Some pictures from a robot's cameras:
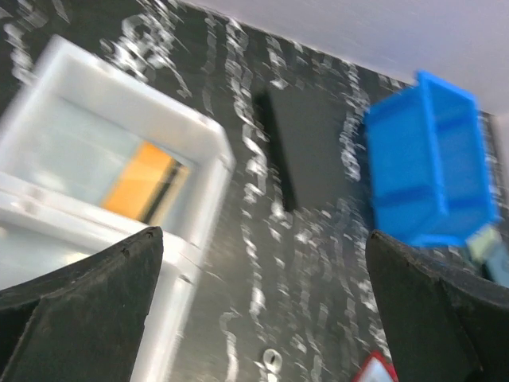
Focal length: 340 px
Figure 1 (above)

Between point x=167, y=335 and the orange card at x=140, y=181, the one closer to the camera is point x=167, y=335.
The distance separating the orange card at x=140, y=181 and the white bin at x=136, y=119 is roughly 61 mm.
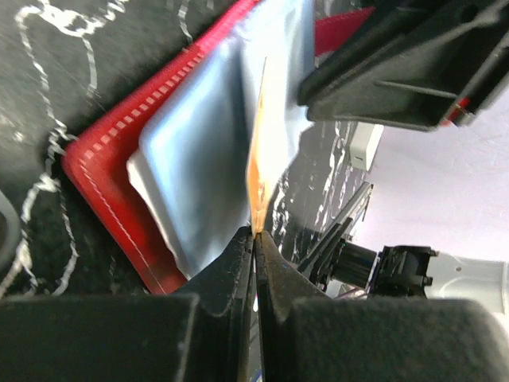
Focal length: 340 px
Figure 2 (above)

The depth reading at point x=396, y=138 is 704 mm.
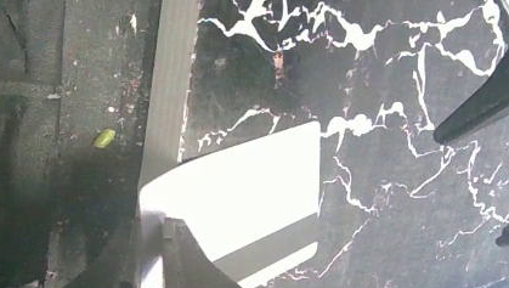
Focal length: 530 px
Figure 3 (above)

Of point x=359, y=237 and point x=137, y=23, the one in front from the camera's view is point x=137, y=23.
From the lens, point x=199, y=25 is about 148 mm away.
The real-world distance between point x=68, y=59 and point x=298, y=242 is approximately 115 mm.
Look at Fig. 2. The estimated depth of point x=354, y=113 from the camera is 186 mm.
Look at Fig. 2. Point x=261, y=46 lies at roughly 137 mm from the camera.
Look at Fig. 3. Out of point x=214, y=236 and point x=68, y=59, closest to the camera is point x=68, y=59.
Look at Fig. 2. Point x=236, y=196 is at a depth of 153 mm.
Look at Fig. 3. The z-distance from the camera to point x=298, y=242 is 202 mm.
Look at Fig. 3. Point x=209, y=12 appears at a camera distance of 149 mm.
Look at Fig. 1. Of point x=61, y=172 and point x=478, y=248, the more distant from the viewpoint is point x=478, y=248.
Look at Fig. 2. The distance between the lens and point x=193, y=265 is 132 mm.
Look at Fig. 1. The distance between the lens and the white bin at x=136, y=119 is 327 mm.
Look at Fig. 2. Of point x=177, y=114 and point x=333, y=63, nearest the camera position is point x=177, y=114.
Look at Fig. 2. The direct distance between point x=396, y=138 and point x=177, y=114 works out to 686 mm.
